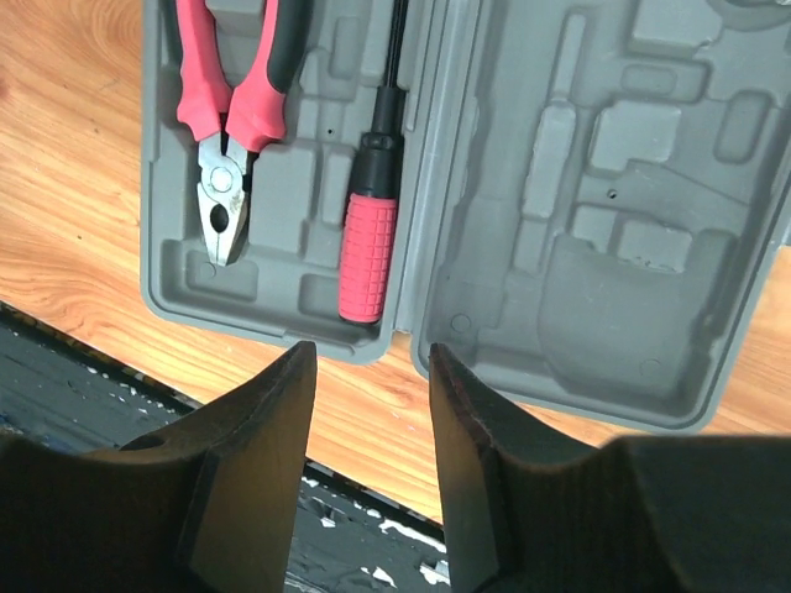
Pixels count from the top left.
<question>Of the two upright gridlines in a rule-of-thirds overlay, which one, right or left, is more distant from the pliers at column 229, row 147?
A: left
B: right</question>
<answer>B</answer>
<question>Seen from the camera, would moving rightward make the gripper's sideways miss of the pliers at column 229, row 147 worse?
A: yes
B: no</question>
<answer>A</answer>
